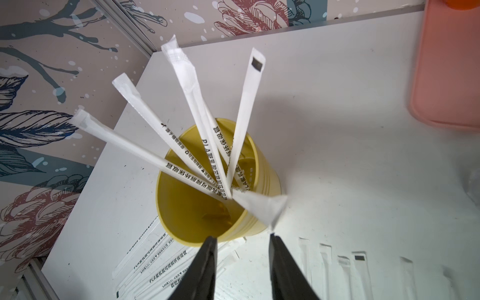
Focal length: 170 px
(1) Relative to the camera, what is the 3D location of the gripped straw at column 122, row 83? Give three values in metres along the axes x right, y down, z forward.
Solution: (-0.111, -0.056, 0.157)
